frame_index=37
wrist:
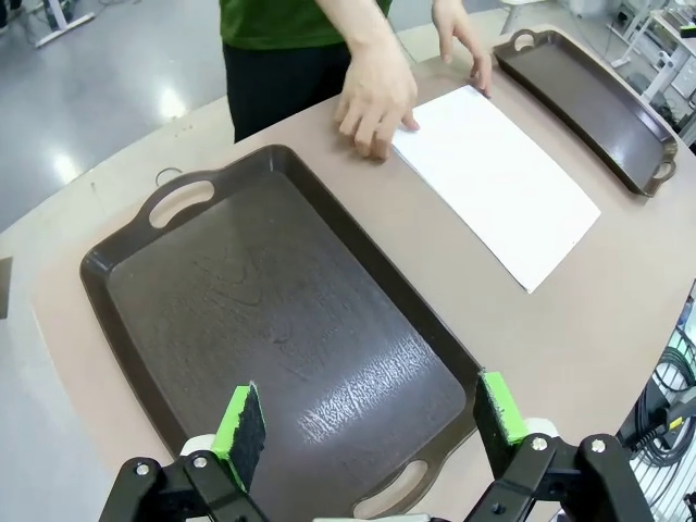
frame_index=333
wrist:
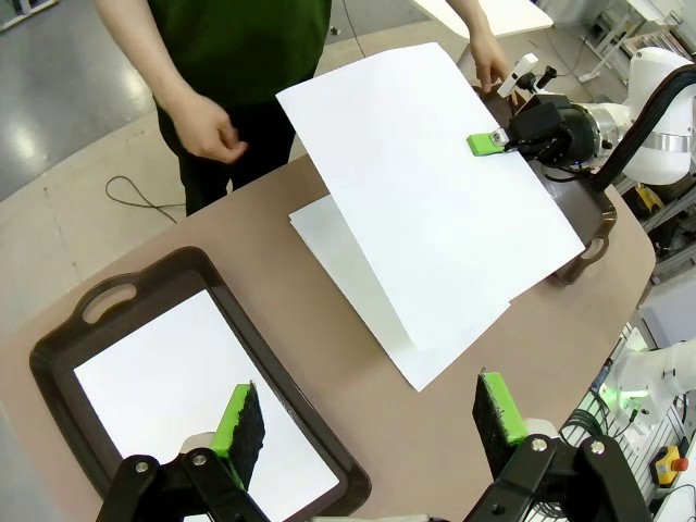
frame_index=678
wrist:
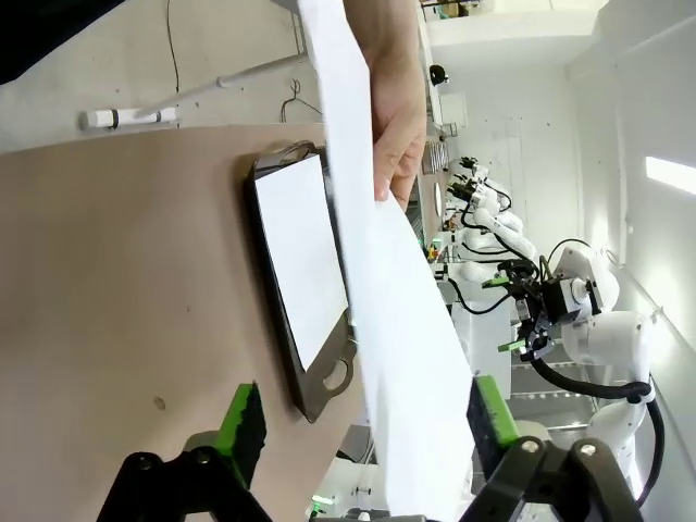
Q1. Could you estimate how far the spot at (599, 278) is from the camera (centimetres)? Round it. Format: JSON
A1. {"estimate_cm": 50}

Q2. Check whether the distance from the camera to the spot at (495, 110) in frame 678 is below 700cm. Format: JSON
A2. {"estimate": true}

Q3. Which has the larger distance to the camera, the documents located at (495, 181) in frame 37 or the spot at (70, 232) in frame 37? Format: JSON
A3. {"estimate": "spot at (70, 232) in frame 37"}

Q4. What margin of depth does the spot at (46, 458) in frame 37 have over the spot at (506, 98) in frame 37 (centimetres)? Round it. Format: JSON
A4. {"estimate_cm": 40}

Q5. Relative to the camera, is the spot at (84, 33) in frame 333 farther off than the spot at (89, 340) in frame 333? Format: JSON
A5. {"estimate": true}

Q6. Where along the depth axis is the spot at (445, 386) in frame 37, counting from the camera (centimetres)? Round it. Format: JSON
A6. {"estimate_cm": 38}

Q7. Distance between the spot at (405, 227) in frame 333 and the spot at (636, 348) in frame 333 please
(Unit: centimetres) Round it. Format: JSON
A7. {"estimate_cm": 82}

